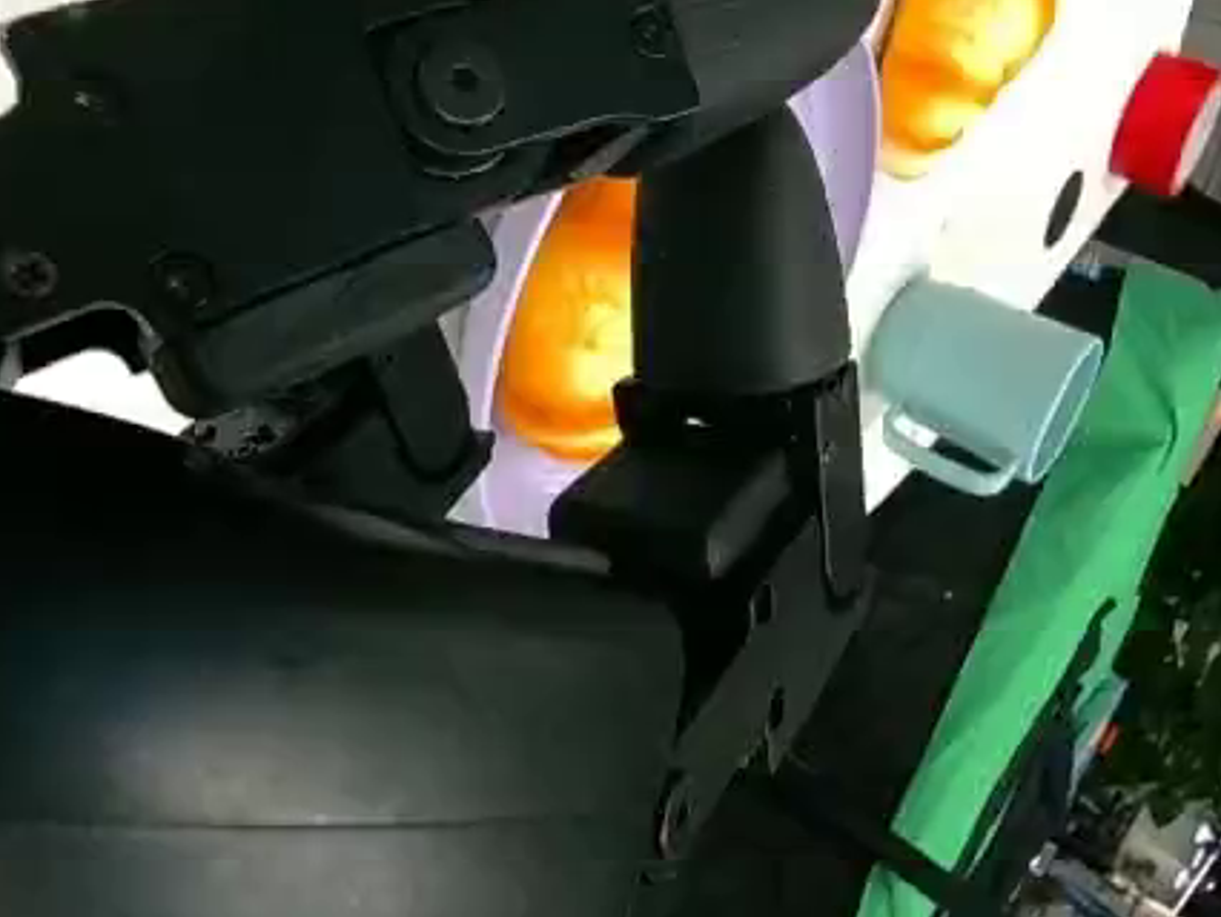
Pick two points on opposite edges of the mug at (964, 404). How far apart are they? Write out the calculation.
True span ≈ 9.2 cm
Edges: (935, 477), (1004, 304)
Span in the image = sqrt((1004 - 935)^2 + (477 - 304)^2) = 186 px
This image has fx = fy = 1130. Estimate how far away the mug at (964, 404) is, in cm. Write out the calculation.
Distance = focal length * true span / span in the image = 1130 * 9.2 / 186 = 55.9 cm
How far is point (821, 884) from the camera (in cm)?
80.3
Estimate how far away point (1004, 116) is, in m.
0.59
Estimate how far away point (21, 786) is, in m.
0.05
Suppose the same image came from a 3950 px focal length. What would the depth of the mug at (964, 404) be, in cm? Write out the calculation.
Distance = focal length * true span / span in the image = 3950 * 9.2 / 186 = 195.4 cm
